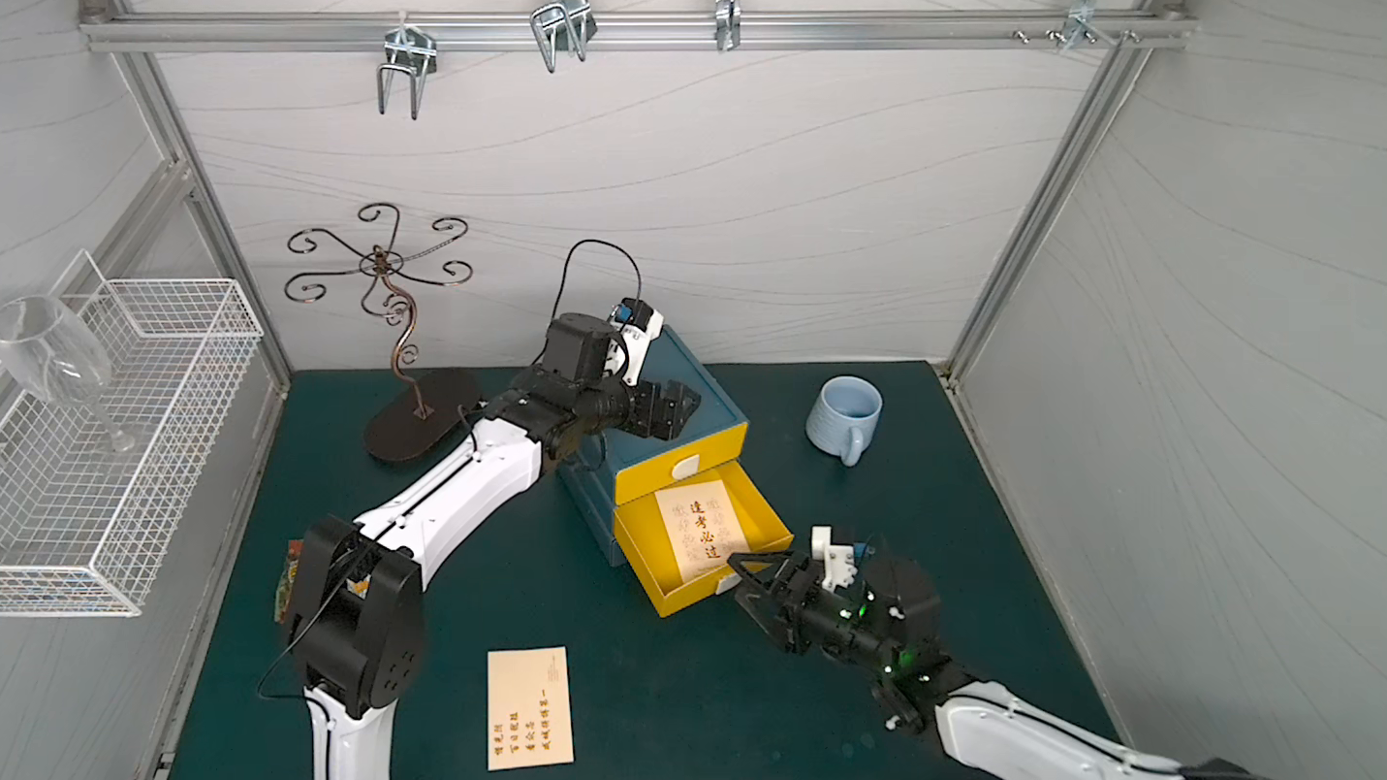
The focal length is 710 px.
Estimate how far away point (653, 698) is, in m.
0.881
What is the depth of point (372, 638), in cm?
50.2
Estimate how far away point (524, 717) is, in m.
0.860
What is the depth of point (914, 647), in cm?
66.8
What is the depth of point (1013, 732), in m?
0.558
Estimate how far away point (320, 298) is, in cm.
85.0
